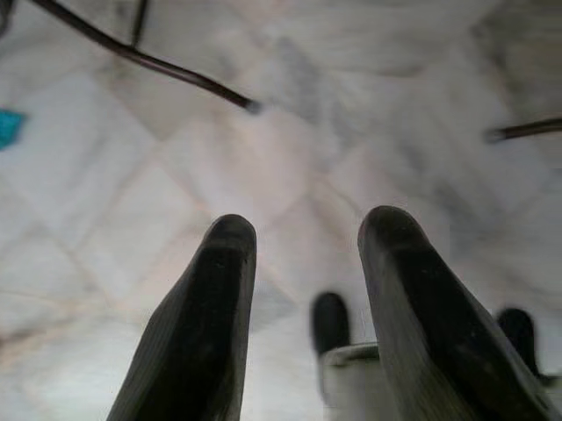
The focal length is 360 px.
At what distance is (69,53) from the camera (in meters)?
0.81

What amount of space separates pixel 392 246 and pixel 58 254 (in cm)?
78.5

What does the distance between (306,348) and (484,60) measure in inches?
29.10

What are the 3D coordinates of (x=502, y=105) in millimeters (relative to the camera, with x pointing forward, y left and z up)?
(801, -491, 234)

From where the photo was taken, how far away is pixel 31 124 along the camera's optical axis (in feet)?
2.61

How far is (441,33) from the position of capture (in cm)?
81.8

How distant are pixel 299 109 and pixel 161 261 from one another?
1.310 ft

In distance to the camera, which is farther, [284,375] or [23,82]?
[23,82]

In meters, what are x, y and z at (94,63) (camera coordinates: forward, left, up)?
(0.802, 0.417, 0.327)

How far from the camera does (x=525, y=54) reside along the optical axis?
0.82m

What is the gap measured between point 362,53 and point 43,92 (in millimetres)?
711

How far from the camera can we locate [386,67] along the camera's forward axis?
787mm

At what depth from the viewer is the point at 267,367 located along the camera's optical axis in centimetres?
64.2

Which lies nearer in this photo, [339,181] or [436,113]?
[339,181]

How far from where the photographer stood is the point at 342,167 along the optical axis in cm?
68.5

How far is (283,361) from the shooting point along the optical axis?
642 millimetres

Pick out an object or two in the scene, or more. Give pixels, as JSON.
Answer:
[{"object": "pale tiled floor", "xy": [263, 159]}]

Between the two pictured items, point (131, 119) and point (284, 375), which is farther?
point (131, 119)
